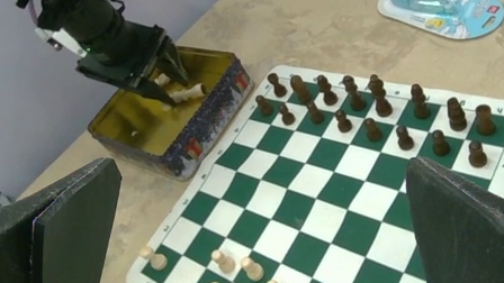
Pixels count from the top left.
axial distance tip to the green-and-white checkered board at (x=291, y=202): 0.168 meters
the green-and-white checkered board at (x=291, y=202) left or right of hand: right
